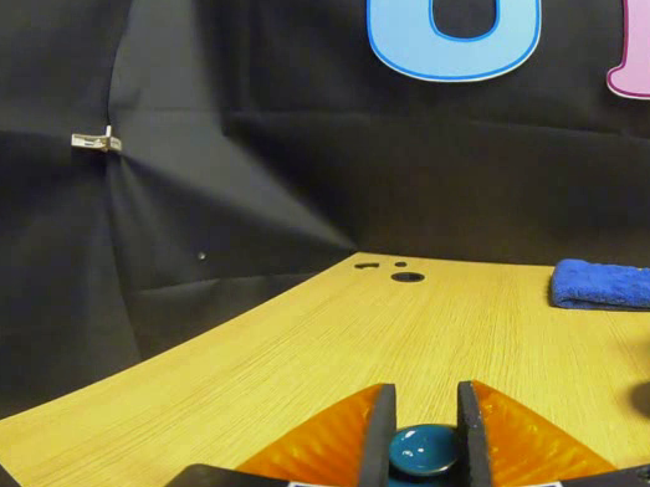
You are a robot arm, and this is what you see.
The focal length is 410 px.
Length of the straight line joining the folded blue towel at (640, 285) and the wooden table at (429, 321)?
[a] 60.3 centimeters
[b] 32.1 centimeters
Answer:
b
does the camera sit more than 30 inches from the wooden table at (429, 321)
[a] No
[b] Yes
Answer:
a
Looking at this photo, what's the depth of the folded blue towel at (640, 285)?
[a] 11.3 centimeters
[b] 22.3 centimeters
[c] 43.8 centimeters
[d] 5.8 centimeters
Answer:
c
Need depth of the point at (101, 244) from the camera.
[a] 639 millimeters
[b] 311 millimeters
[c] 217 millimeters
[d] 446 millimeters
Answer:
a
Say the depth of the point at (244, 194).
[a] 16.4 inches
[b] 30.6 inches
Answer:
b
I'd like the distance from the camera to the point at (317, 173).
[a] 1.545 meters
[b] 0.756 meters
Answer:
b
